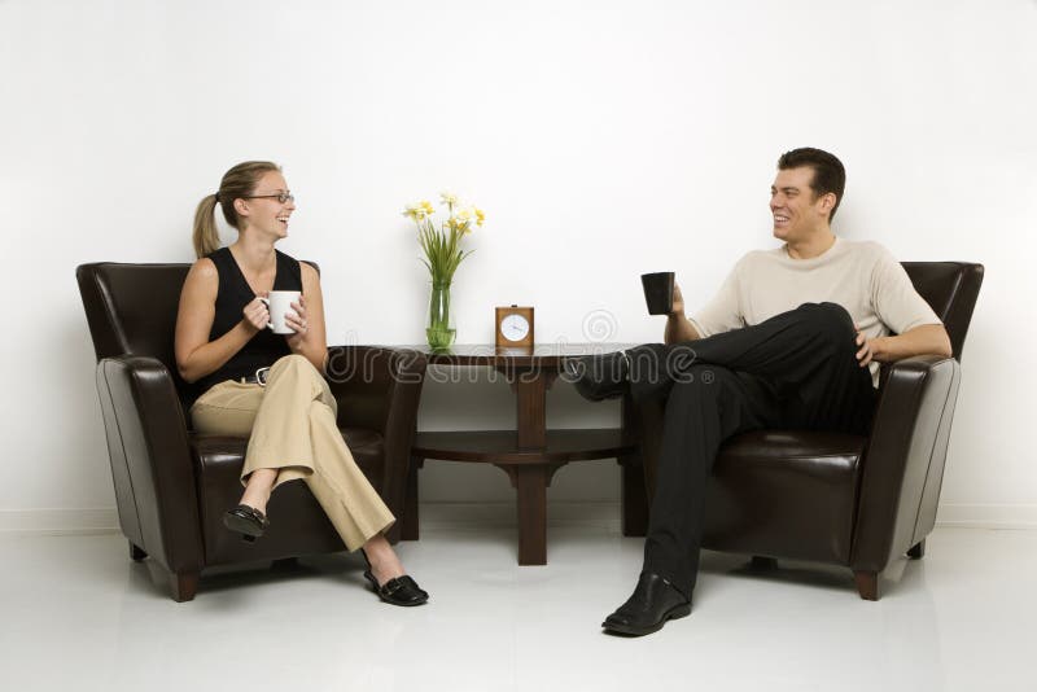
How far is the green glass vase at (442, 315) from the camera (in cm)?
338.1
